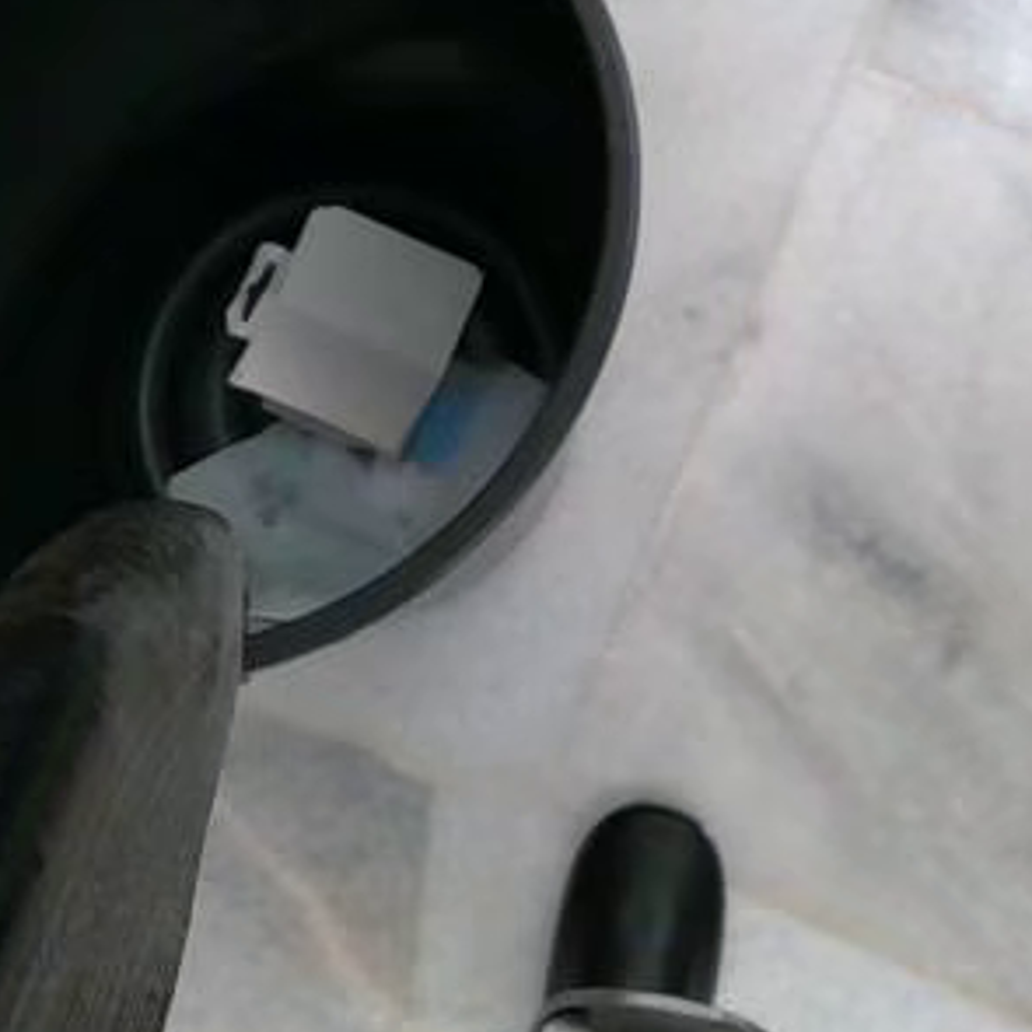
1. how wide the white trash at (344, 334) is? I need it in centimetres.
10.3 centimetres
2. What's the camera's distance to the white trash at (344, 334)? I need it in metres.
0.668 metres
